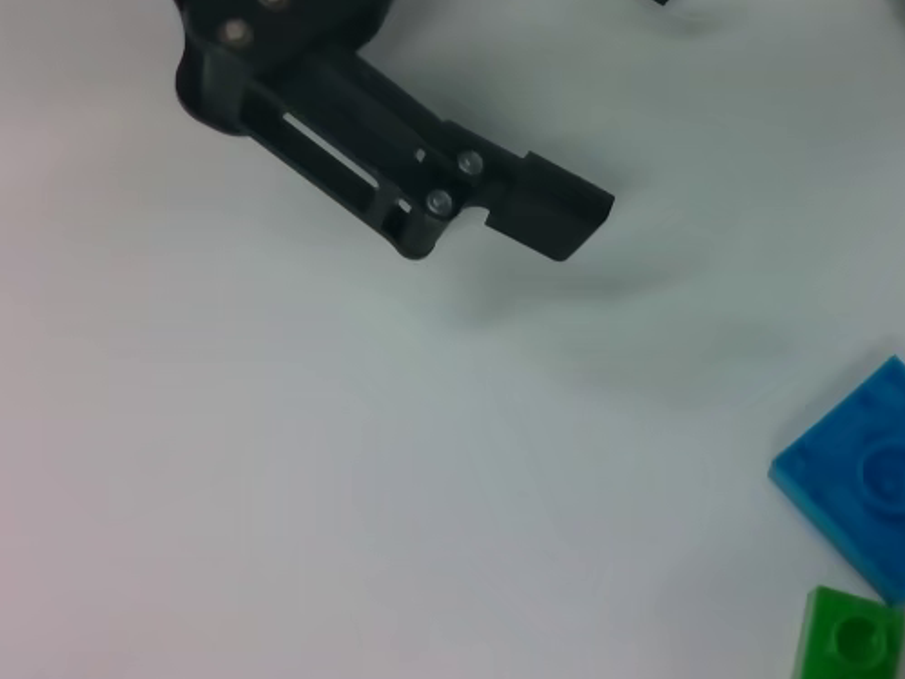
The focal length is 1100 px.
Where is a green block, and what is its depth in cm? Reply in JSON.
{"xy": [853, 636], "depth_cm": 19.0}
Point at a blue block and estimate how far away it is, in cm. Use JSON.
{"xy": [889, 474], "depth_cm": 20.1}
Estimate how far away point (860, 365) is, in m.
0.22
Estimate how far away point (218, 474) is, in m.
0.21
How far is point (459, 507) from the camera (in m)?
0.21
